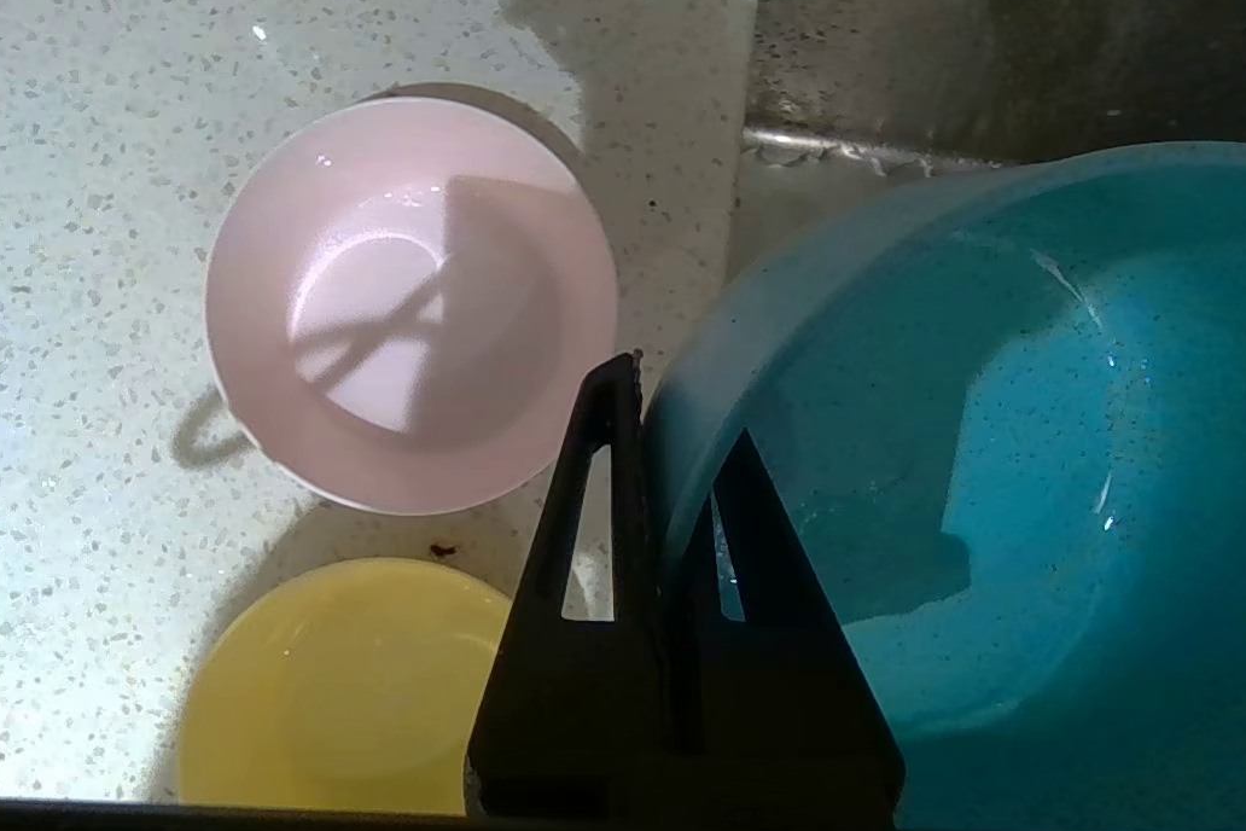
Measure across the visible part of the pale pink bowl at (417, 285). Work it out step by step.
True size ≈ 12.1 cm
Edges: (309, 484), (507, 122)
Size in the image = √((507 − 309)² + (484 − 122)²) = 413 px
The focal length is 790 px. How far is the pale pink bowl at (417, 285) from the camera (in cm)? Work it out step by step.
Distance = focal length × true size ÷ size in the image = 790 × 12.1 ÷ 413 = 23.1 cm
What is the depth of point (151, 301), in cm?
24.7
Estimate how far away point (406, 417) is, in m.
0.256
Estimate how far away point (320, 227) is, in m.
0.244
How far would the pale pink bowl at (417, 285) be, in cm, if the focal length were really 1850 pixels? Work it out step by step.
Distance = focal length × true size ÷ size in the image = 1850 × 12.1 ÷ 413 = 54.2 cm
